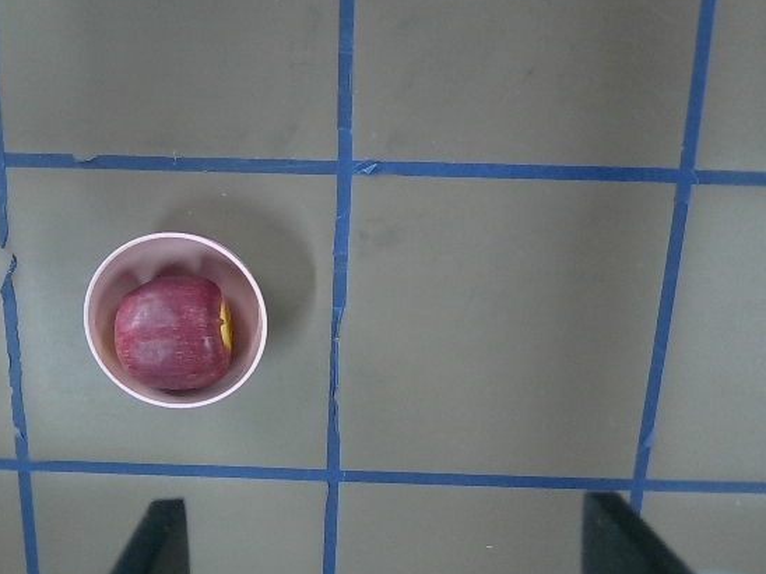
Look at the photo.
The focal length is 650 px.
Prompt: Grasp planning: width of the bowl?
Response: Just about 118 mm.

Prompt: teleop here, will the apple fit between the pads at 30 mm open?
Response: no

